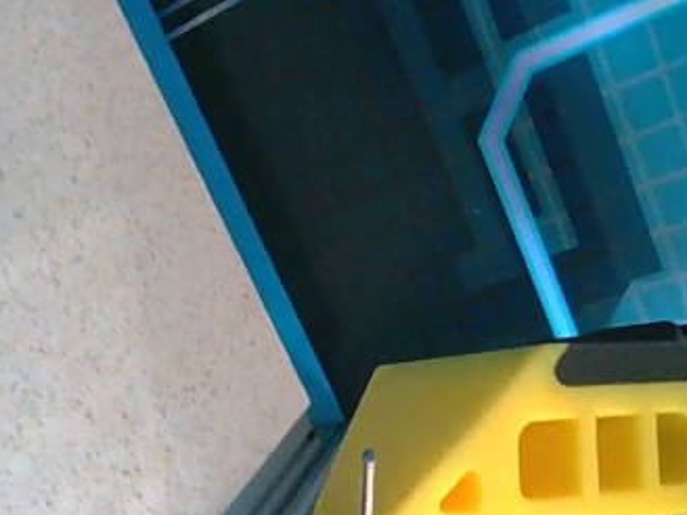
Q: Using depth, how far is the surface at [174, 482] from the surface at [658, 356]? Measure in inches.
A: A straight line from the surface at [174, 482] to the surface at [658, 356] would be 16.9 inches long.
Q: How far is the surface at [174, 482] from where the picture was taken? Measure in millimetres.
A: Seen from the camera, the surface at [174, 482] lies at a depth of 500 millimetres.
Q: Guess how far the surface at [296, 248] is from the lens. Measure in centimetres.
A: From where the picture was taken, the surface at [296, 248] is about 71.8 centimetres away.
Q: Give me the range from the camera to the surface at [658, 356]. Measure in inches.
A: The z-distance from the camera to the surface at [658, 356] is 4.7 inches.
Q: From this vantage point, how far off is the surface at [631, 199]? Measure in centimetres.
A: The surface at [631, 199] sits 62.2 centimetres from the camera.
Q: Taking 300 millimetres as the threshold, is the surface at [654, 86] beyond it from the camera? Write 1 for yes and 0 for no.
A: 1
